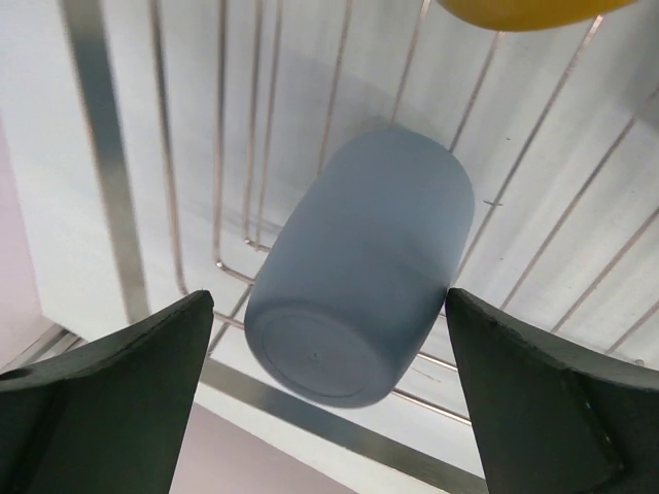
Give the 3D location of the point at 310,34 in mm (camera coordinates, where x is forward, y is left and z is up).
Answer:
(190, 10, 101)

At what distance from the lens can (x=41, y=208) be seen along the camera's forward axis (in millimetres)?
364

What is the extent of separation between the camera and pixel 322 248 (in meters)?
0.12

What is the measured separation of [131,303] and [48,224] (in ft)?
0.87

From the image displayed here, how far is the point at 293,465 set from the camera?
553mm

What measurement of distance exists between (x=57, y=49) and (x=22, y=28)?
0.98 inches

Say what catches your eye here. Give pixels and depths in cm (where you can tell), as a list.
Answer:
- pale blue cup (360, 262): 11.7 cm
- rack wires (173, 206)

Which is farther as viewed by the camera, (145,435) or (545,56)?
(545,56)

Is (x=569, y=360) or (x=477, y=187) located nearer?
(x=569, y=360)

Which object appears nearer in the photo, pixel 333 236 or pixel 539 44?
pixel 333 236

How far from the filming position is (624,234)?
7.84 inches

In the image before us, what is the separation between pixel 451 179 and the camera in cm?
16.6

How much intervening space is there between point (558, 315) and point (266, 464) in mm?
455

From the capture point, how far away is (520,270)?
230mm

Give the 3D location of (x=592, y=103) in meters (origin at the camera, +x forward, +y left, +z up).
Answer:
(0.170, -0.111, 0.061)

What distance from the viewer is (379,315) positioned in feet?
0.36

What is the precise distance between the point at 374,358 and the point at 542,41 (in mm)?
146

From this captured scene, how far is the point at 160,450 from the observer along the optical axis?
107 mm
